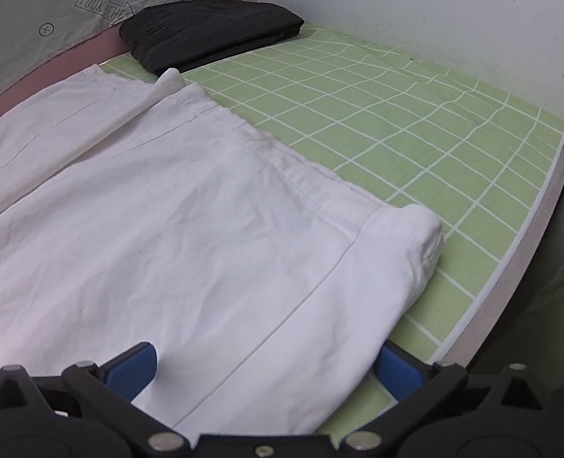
Compute the depth of the spot at pixel <489, 95> in camera coordinates.
Answer: 350 mm.
So how far away from us is the spot at pixel <144, 442> in this picture?
Answer: 49 mm.
Please give distance of the spot at pixel <8, 72> from the spot at pixel <116, 400>.
Answer: 677 mm.
Could you work out the distance between the spot at pixel <334, 6> and the spot at pixel <219, 280>?
Answer: 522 mm.
Say how far the spot at pixel <41, 264> is from the spot at pixel <144, 442>.
Answer: 199 mm.
